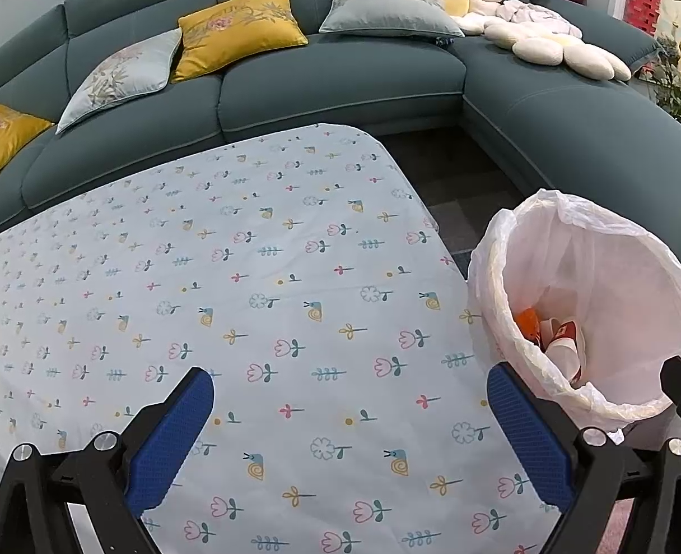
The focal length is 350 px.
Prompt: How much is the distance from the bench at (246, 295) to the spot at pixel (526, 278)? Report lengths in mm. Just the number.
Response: 324

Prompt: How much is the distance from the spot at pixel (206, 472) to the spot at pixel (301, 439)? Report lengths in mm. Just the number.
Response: 75

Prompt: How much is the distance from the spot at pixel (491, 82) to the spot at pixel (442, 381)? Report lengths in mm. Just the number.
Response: 833

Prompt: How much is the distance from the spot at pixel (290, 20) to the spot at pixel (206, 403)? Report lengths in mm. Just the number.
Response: 1156

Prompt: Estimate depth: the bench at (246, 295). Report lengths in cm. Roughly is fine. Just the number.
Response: 30

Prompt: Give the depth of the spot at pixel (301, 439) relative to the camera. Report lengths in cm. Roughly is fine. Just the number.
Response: 22

